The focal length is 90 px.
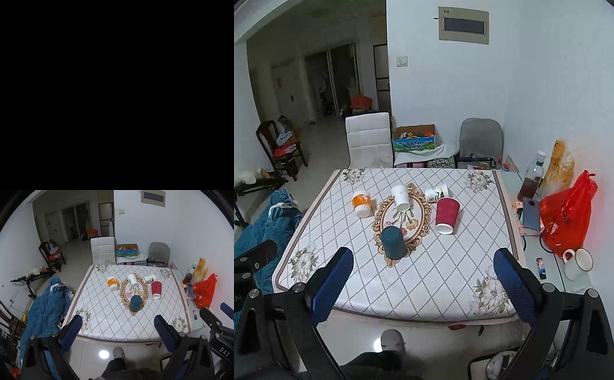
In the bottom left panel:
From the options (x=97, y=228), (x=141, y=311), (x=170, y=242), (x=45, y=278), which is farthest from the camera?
(x=97, y=228)

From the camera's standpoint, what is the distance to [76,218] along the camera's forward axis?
300.6 cm

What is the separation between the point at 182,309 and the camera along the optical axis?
546 millimetres

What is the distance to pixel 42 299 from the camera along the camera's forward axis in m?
0.930

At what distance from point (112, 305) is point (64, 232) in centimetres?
504.3

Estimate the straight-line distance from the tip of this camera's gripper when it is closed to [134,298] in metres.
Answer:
0.390

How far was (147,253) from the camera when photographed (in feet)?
5.032

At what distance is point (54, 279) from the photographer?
107.6cm

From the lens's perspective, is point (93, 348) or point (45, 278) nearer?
point (93, 348)

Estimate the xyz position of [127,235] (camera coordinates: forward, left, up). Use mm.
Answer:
(1348, -165, 934)

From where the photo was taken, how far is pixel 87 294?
66.7 cm

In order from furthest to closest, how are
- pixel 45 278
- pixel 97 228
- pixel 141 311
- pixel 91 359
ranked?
pixel 97 228 → pixel 45 278 → pixel 91 359 → pixel 141 311

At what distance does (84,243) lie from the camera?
3548 mm

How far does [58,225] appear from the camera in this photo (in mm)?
2955

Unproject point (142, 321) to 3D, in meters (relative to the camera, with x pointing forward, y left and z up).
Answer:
(0.517, -0.157, -0.201)

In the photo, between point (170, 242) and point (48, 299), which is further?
point (170, 242)

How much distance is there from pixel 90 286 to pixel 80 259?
223.5 cm

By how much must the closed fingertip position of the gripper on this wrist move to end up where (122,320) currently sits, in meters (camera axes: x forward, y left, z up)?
(0.395, -0.029, -0.158)

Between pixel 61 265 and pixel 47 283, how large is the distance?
2.716 feet

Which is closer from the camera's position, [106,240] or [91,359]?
[91,359]

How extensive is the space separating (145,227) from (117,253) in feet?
2.209

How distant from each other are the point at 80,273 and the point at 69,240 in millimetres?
3559

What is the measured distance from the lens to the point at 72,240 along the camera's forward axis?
421.3cm

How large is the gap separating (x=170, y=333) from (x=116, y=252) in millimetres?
1451

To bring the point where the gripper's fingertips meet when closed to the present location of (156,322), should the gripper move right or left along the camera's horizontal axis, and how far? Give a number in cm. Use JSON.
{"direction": "right", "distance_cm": 5.0}

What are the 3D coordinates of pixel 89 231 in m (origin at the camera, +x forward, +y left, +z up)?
(3.451, 1.363, 2.750)

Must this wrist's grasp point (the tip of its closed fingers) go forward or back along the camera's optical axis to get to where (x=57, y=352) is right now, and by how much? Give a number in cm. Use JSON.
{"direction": "back", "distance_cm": 8.8}
